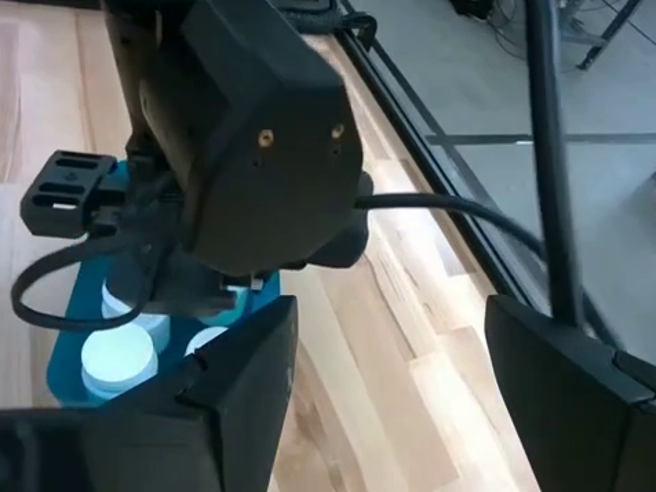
Question: What's the range from the camera to pixel [354, 195] in m?
Answer: about 0.157 m

Question: What's the range from the camera to pixel [190, 288] in m?
Answer: about 0.202 m

Question: What's the range from the camera to pixel [313, 110] in m?
Answer: about 0.125 m

Question: What's the range from the camera to pixel [648, 83] in m?
Answer: about 3.354 m

